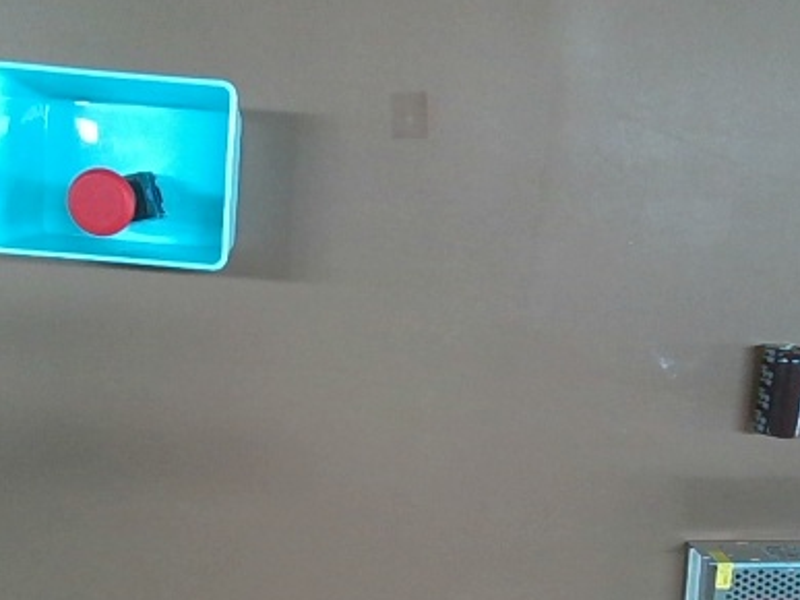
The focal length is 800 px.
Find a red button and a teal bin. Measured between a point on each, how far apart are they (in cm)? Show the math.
Red button: at (102, 199), depth ≈ 46.2 cm
Teal bin: at (162, 166), depth ≈ 53.7 cm
Difference in the image plane ≈ 4.0 cm
Depth difference = 53.7 − 46.2 = 7.5 cm
Total distance = √(difference in the image plane² + depth difference²) = √(4.0² + 7.5²) = 8.5 cm
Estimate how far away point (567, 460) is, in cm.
57.4
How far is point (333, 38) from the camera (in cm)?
52.1
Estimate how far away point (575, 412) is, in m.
0.568
